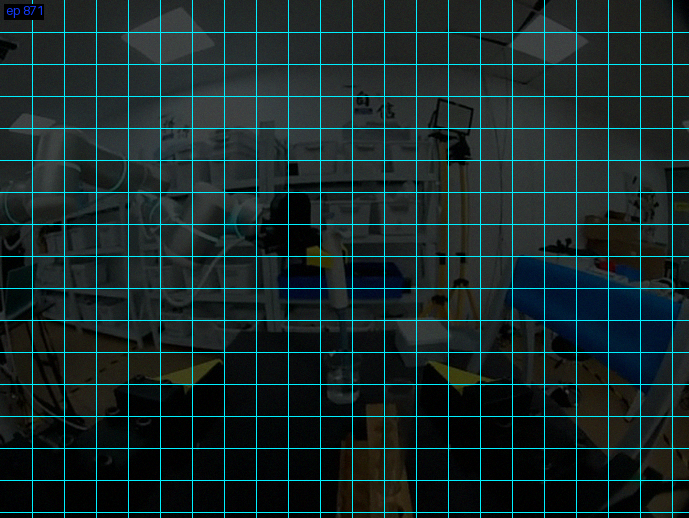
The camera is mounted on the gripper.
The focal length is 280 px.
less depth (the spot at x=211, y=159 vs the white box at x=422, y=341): the white box at x=422, y=341
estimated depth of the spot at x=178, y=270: 2.00 metres
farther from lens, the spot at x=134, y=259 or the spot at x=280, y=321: the spot at x=134, y=259
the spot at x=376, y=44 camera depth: 1.88 metres
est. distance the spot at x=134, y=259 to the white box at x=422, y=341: 2.86 metres
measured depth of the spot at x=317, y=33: 1.71 metres
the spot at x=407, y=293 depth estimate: 1.97 metres
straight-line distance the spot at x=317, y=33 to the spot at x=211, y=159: 1.35 metres
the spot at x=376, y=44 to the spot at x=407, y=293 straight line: 2.12 metres
